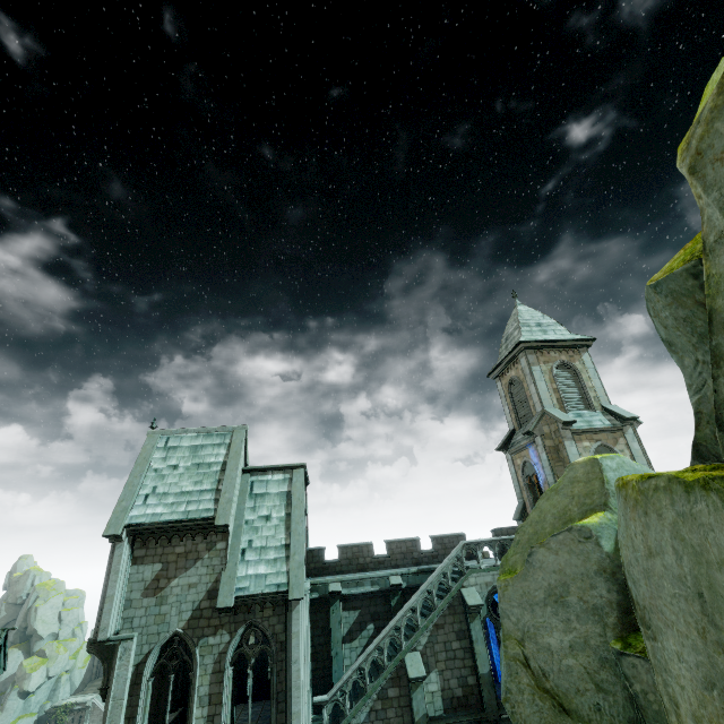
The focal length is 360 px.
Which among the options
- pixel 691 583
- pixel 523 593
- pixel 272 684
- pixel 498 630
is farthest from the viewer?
pixel 498 630

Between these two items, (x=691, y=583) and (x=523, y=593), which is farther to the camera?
(x=523, y=593)

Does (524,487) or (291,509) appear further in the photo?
(524,487)

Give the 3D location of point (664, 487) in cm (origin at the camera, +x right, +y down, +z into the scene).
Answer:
(243, 100, 291)

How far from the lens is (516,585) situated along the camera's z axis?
8.76 metres

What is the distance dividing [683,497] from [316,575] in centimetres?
2425

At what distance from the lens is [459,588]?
17.8 meters

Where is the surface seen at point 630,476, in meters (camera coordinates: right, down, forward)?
(2.66, 1.14, 3.58)

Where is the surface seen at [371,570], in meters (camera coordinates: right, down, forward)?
(0.62, 13.39, 23.22)

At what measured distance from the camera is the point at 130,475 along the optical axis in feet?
61.5

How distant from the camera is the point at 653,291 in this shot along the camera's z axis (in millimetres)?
3578

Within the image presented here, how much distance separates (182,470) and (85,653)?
230 ft

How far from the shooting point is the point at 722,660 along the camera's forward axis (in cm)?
231

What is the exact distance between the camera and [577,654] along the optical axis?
7172 millimetres

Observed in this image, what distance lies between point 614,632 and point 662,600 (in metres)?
5.47

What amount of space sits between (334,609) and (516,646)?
1345 centimetres

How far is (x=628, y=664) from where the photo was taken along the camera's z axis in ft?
20.1

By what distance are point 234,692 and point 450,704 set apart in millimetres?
9946

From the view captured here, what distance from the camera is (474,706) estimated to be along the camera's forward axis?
15.9m

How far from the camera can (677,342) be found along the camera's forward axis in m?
3.65

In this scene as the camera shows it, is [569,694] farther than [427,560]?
No

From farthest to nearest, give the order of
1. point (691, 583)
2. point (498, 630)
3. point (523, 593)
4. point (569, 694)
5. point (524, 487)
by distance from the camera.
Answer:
point (524, 487)
point (498, 630)
point (523, 593)
point (569, 694)
point (691, 583)

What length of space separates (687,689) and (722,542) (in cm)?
142
